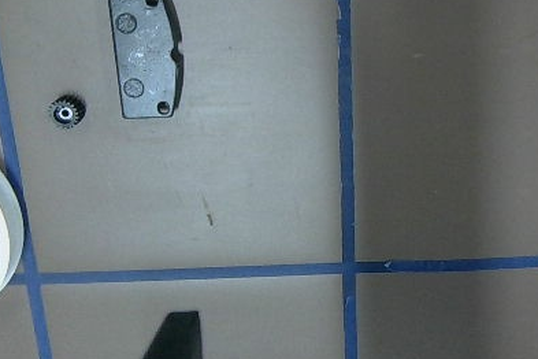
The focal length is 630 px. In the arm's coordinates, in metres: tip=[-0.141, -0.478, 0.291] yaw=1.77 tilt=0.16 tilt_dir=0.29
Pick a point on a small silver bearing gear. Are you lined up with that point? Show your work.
Small silver bearing gear: pixel (69, 110)
Going straight down, the gripper lands at: (352, 64)
Offset right in the picture ≈ -0.197 m
Offset up in the picture ≈ -0.027 m
Picture right, in the arm's axes = (cos(yaw), sin(yaw)) = (cos(1.77), sin(1.77)) = (-0.198, 0.980)
Picture up, in the arm's axes = (-sin(yaw), cos(yaw)) = (-0.980, -0.198)
Move = offset right * picture right + offset up * picture up = -0.197 * (-0.198, 0.980) + (-0.027) * (-0.980, -0.198) = (0.065, -0.188) m
Goal = tip + move = (-0.141, -0.478) + (0.065, -0.188) = (-0.076, -0.666) m
Distance to move = sqrt(0.065^2 + (-0.188)^2) = 0.199 m
Lined up (within 0.02 m)? 0.199 >= 0.02, so no
